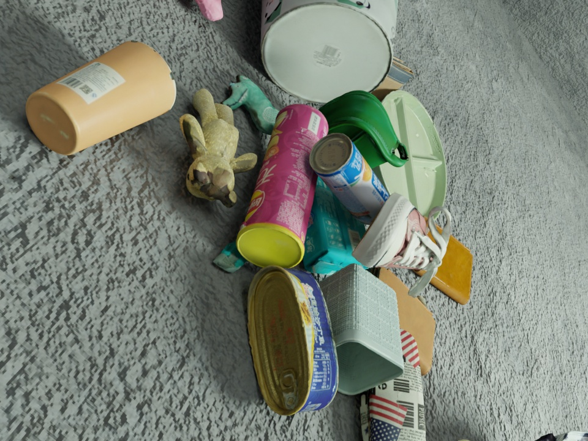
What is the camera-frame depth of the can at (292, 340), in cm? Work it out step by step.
Opposite edges: (277, 266), (303, 411)
True size across the view ≈ 14.9 cm
Apparent size = sqrt((303 - 277)^2 + (411 - 266)^2) = 147 px
Focal length ≈ 560 px
Distance from the camera = focal length * true size / apparent size = 560 * 14.9 / 147 = 56.8 cm
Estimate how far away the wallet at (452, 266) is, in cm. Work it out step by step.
Opposite edges: (467, 247), (446, 295)
True size across the view ≈ 8.6 cm
Apparent size = sqrt((467 - 446)^2 + (295 - 247)^2) = 52 px
Distance from the camera = focal length * true size / apparent size = 560 * 8.6 / 52 = 92.6 cm
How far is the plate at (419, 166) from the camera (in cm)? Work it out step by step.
Opposite edges: (396, 90), (426, 215)
True size across the view ≈ 21.7 cm
Apparent size = sqrt((426 - 396)^2 + (215 - 90)^2) = 129 px
Distance from the camera = focal length * true size / apparent size = 560 * 21.7 / 129 = 94.2 cm
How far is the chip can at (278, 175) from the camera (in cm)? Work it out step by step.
Opposite edges: (297, 103), (264, 267)
True size across the view ≈ 19.3 cm
Apparent size = sqrt((297 - 264)^2 + (267 - 103)^2) = 167 px
Distance from the camera = focal length * true size / apparent size = 560 * 19.3 / 167 = 64.7 cm
